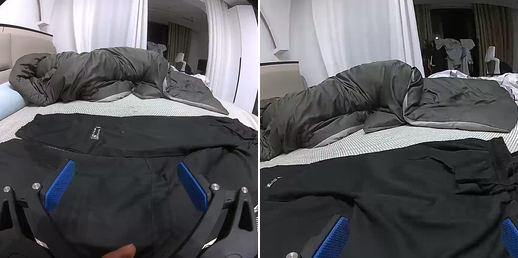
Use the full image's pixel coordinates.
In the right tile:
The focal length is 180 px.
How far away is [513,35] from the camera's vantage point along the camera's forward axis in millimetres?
3085

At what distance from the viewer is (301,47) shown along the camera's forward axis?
2.272 m

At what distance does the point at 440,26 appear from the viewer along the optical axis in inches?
153.13

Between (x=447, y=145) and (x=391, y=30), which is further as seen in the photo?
(x=391, y=30)

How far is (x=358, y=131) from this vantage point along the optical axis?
0.907 metres

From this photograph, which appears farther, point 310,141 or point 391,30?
point 391,30

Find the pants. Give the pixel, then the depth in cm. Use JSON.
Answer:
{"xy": [405, 200], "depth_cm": 24.8}

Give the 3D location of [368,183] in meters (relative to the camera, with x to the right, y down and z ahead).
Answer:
(-0.041, 0.104, 0.347)

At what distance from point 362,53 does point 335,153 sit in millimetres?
1849

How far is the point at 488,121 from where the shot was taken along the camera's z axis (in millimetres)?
585

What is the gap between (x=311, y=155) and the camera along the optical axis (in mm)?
718

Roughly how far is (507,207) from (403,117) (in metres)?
0.697

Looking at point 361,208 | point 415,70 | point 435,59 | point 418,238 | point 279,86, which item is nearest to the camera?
point 418,238

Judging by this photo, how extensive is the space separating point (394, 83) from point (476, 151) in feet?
2.055

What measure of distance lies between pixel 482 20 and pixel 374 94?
4225mm

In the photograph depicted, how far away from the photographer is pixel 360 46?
85.53 inches

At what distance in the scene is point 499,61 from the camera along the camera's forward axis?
7.964 feet

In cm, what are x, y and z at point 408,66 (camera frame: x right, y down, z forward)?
(9.3, -33.7, 95.2)
